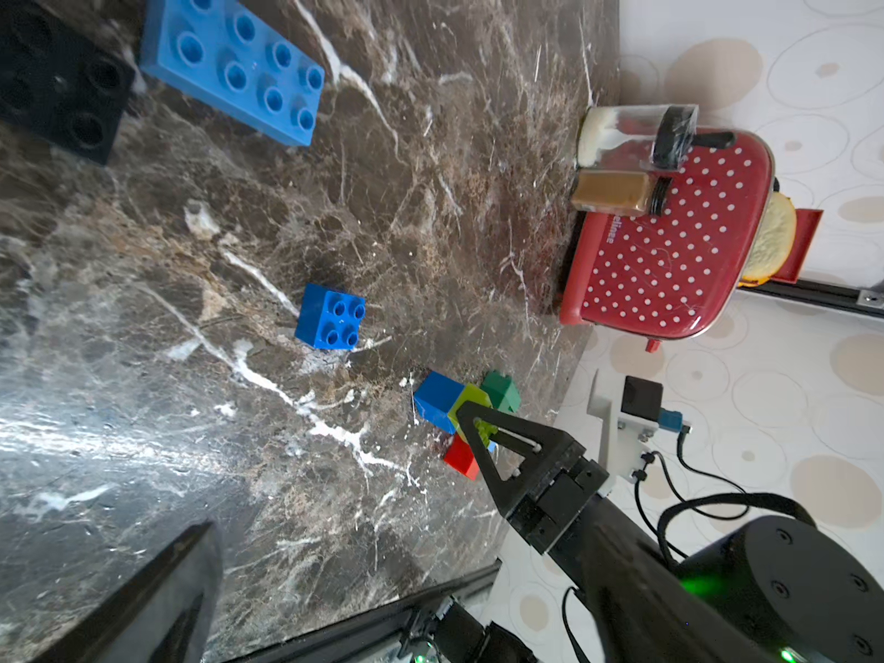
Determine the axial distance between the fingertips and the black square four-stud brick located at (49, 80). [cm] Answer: 6.2 cm
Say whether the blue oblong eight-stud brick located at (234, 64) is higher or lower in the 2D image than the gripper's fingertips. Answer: higher
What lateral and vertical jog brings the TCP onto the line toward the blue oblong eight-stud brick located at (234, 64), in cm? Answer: 6.0 cm left; 10.9 cm up
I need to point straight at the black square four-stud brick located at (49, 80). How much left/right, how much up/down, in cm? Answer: 9.9 cm left; 10.0 cm up
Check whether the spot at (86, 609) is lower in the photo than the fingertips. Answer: yes
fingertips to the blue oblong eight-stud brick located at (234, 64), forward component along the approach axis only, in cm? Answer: 10.0 cm
